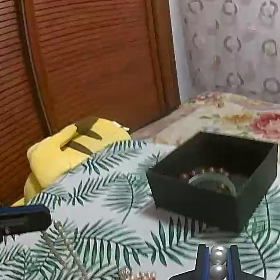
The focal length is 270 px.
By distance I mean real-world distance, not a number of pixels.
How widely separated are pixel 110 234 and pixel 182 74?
7.487ft

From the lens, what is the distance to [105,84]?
3.994 feet

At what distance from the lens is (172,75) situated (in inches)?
94.77

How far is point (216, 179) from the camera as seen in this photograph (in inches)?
13.52

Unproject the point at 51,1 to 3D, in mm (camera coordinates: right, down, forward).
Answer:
(-381, -540, 925)

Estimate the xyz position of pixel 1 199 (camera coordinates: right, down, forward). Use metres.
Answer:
(-0.536, 0.190, 0.912)

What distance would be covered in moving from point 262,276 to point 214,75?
2258 mm

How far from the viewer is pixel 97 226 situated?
35.4 cm

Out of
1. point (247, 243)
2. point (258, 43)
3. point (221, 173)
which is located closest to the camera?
point (247, 243)

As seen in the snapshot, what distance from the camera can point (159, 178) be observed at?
0.32 metres

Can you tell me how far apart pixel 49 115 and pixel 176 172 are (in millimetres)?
770

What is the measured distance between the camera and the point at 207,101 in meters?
1.48

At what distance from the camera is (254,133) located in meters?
1.11

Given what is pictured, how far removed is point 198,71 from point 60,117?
1.65m

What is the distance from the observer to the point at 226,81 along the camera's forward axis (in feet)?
7.35

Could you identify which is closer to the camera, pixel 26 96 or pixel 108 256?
pixel 108 256

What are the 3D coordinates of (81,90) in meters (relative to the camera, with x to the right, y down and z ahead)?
(-0.255, -0.210, 1.121)

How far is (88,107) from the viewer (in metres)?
1.16

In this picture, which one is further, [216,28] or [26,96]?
[216,28]

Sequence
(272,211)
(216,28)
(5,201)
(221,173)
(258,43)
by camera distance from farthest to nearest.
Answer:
(216,28) > (258,43) > (5,201) > (221,173) > (272,211)

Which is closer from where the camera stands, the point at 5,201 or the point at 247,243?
the point at 247,243

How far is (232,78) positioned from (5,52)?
1844 millimetres

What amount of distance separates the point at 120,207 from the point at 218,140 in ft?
0.57
